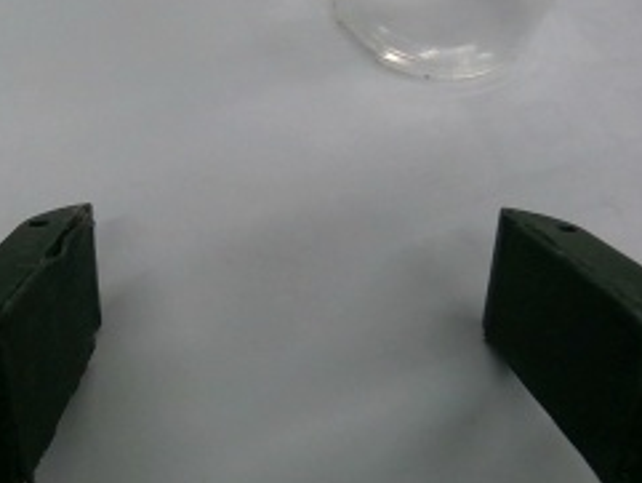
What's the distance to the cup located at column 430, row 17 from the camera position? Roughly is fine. approx. 15 centimetres
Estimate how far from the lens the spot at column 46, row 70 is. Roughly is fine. approx. 13 centimetres
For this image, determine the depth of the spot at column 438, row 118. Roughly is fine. approx. 13 centimetres
